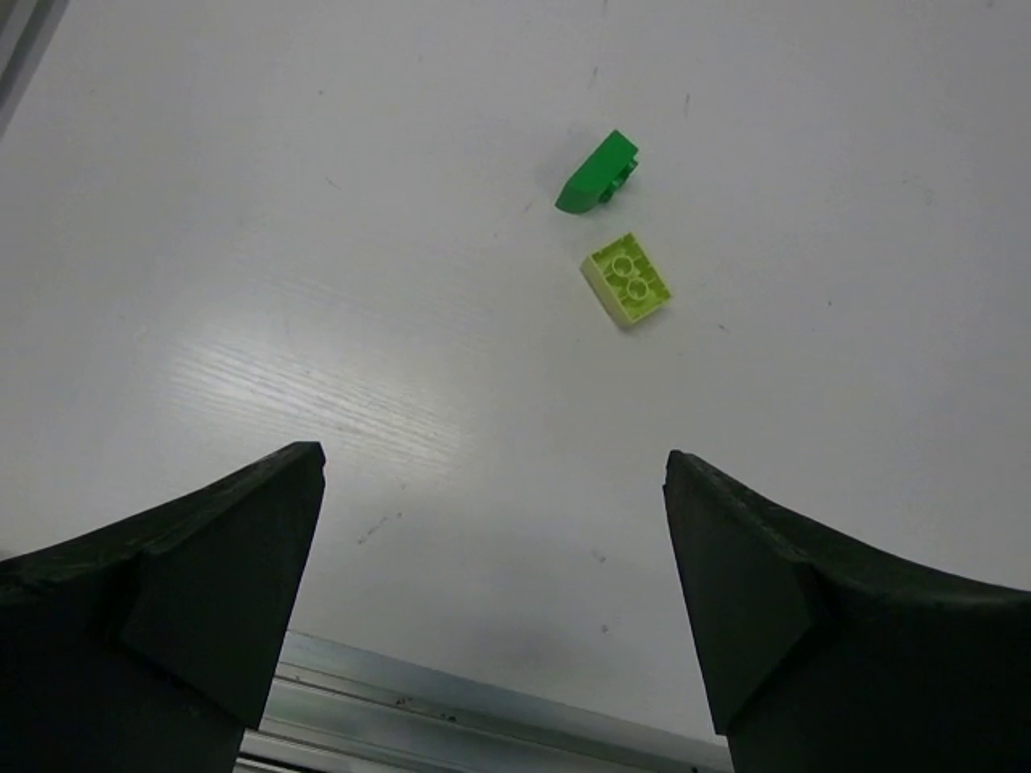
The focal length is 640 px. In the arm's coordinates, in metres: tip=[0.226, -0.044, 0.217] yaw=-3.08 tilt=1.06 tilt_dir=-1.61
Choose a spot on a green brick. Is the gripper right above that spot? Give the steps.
Green brick: at (632, 290)
Spot straight below the gripper: (440, 482)
Offset right in the picture ≈ 0.110 m
Offset up in the picture ≈ 0.114 m
Picture right, in the arm's axes = (cos(yaw), sin(yaw)) = (cos(-3.08), sin(-3.08)) = (-0.998, -0.062)
Picture up, in the arm's axes = (-sin(yaw), cos(yaw)) = (0.062, -0.998)
Move = offset right · picture right + offset up · picture up = 0.110 · (-0.998, -0.062) + 0.114 · (0.062, -0.998) = (-0.103, -0.121) m
Target = tip + move = (0.226, -0.044) + (-0.103, -0.121) = (0.123, -0.165) m
Distance to move = √((-0.103)² + (-0.121)²) = 0.159 m
Lined up (within 0.02 m)? 0.159 ≥ 0.02, so no
